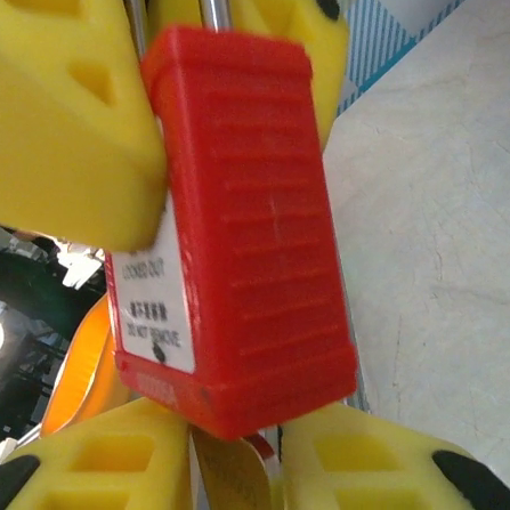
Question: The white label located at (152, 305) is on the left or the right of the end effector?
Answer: Hmm, left.

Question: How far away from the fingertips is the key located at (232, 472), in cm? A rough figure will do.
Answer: I estimate 2 cm.

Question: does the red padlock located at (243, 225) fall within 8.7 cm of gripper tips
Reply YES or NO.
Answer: YES

